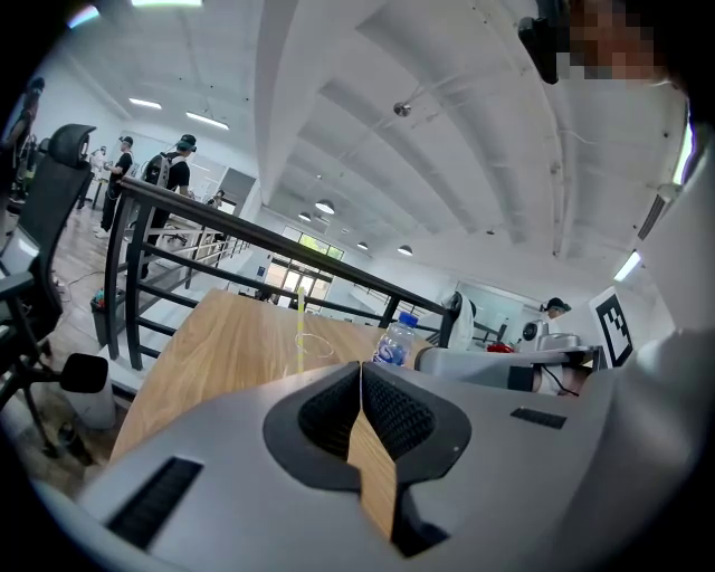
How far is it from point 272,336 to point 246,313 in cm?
15.1

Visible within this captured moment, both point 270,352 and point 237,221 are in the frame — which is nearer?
point 270,352

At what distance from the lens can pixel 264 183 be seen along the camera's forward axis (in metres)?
3.953

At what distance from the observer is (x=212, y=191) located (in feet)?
12.377

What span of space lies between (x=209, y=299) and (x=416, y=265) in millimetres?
8070

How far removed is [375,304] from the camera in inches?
334.17

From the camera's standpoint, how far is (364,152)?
3.761m

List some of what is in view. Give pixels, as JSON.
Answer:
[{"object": "cup", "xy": [318, 345]}, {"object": "upright straw", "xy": [301, 318]}]

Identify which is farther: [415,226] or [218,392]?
[415,226]

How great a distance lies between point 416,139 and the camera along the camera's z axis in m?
2.801

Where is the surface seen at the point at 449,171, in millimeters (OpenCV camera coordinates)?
(2139, -2645, 3289)

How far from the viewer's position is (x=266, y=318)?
55.0cm

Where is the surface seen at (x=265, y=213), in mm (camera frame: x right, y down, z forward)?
(-4333, -3199, 6906)

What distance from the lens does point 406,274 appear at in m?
7.863

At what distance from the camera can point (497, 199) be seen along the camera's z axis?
10.547ft

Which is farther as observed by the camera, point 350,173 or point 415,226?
point 415,226

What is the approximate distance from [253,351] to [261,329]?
0.128 metres

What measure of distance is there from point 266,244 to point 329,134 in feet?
14.828
